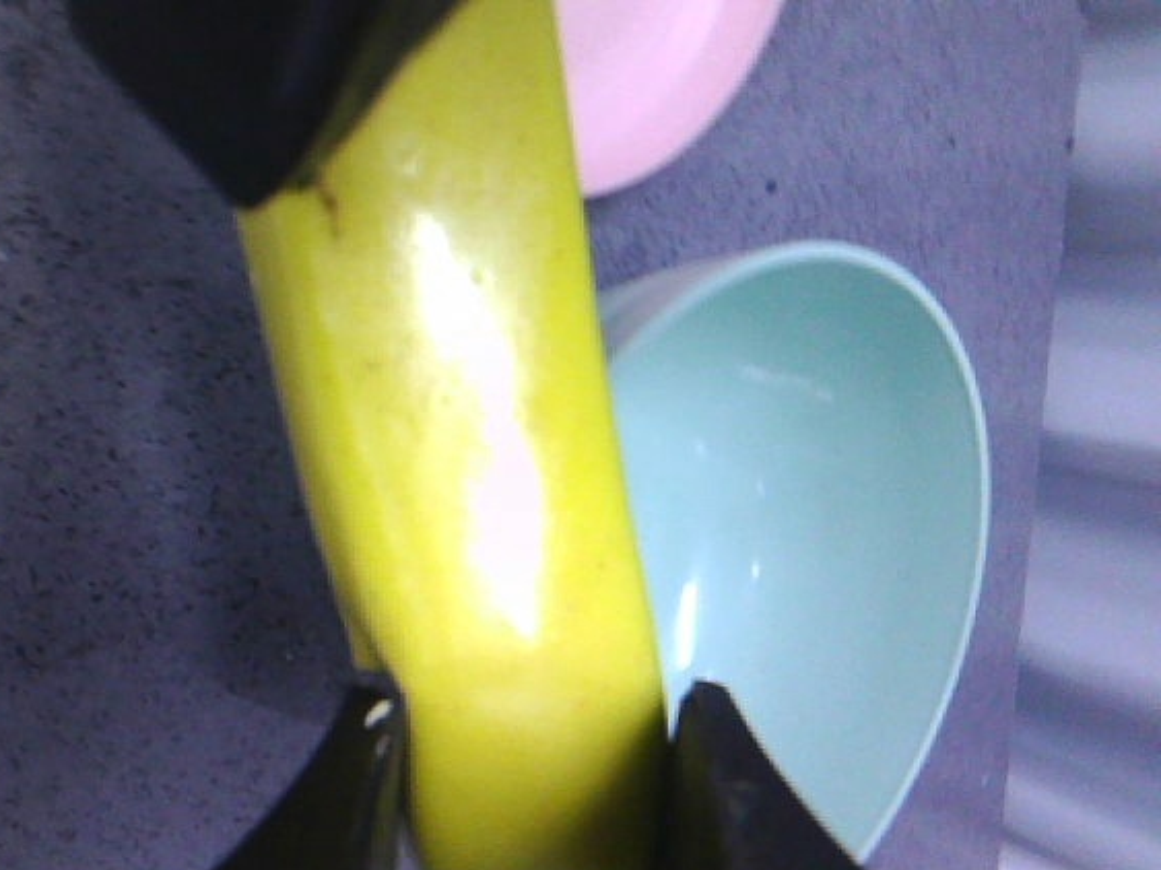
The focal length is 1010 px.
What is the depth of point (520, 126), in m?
0.10
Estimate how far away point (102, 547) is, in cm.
23.8
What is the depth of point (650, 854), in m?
0.08
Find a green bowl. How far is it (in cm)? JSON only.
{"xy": [797, 390], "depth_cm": 31.6}
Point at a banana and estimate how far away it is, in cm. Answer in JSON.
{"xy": [421, 277], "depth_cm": 10.0}
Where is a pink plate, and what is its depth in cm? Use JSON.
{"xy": [654, 67], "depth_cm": 29.5}
